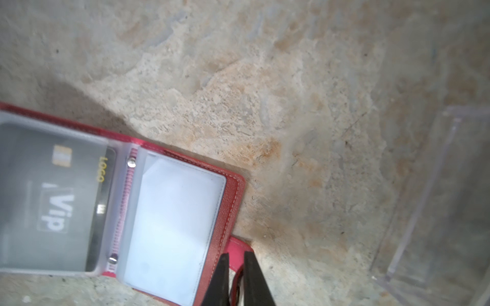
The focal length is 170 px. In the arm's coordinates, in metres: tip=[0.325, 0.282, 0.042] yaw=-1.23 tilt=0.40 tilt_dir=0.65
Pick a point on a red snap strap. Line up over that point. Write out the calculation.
Red snap strap: pixel (237, 245)
Where the gripper would land: (239, 238)
Error right in the picture ≈ -0.001 m
Error up in the picture ≈ -0.004 m
Picture right, in the arm's axes = (cos(yaw), sin(yaw)) = (cos(-1.23), sin(-1.23)) = (0.334, -0.942)
Picture up, in the arm's axes = (-sin(yaw), cos(yaw)) = (0.942, 0.334)
Move = error right · picture right + error up · picture up = -0.001 · (0.334, -0.942) + (-0.004) · (0.942, 0.334) = (-0.004, 0.000) m
Target = tip + move = (0.325, 0.282) + (-0.004, 0.000) = (0.321, 0.282) m
Length of the move = √((-0.004)² + 0.000²) = 0.004 m
Lined up already (within 0.02 m)? 0.004 < 0.02, so yes
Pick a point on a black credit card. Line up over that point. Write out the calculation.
Black credit card: pixel (53, 198)
Where the gripper would land: (239, 238)
Error right in the picture ≈ -0.110 m
Error up in the picture ≈ 0.032 m
Picture right, in the arm's axes = (cos(yaw), sin(yaw)) = (cos(-1.23), sin(-1.23)) = (0.334, -0.942)
Picture up, in the arm's axes = (-sin(yaw), cos(yaw)) = (0.942, 0.334)
Move = error right · picture right + error up · picture up = -0.110 · (0.334, -0.942) + 0.032 · (0.942, 0.334) = (-0.007, 0.114) m
Target = tip + move = (0.325, 0.282) + (-0.007, 0.114) = (0.318, 0.396) m
Length of the move = √((-0.007)² + 0.114²) = 0.114 m
Lined up already (within 0.02 m)? 0.114 ≥ 0.02, so no
